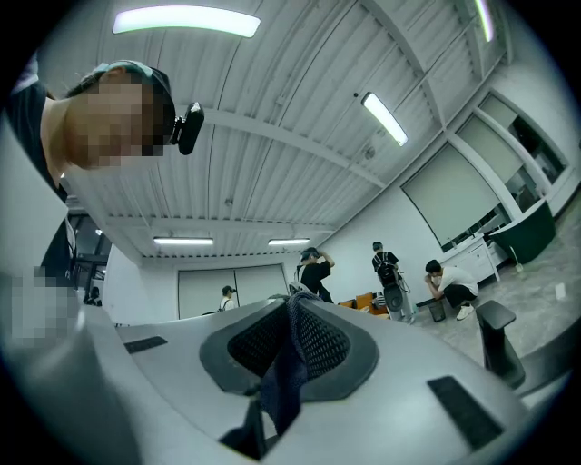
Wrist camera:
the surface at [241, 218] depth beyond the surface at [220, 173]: 99 cm
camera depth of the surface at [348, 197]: 314 cm
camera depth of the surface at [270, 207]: 275 cm
